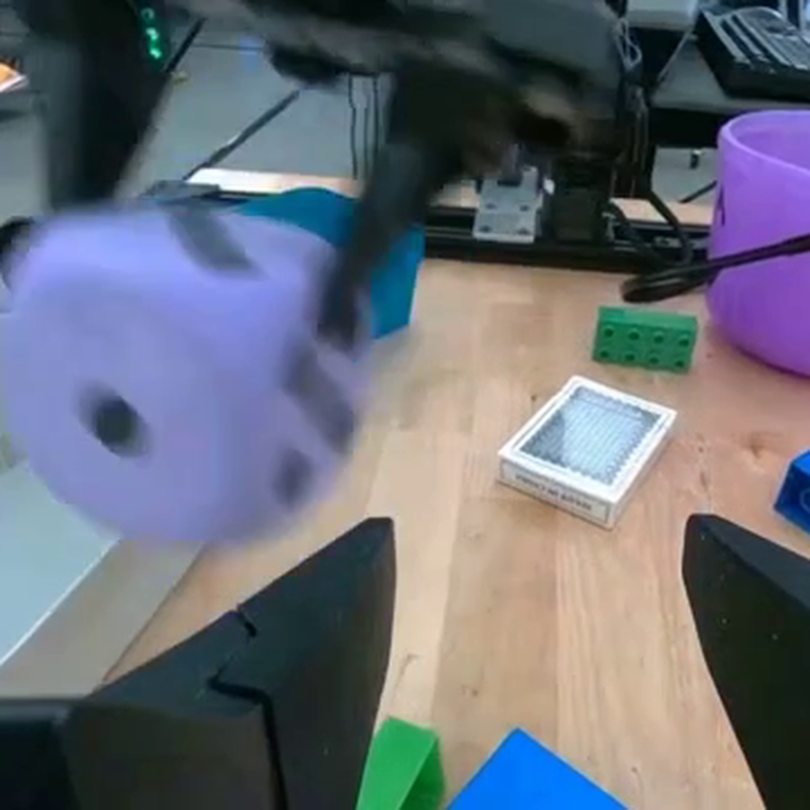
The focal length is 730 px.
Input: Which direction must the green block at x=644, y=338 be moved, horizontally, to be centred in the photograph?
Output: left
Input: Does a 80 cm forward stroke of the gripper leave the fingertips short of the green block at x=644, y=338?
Output: nope
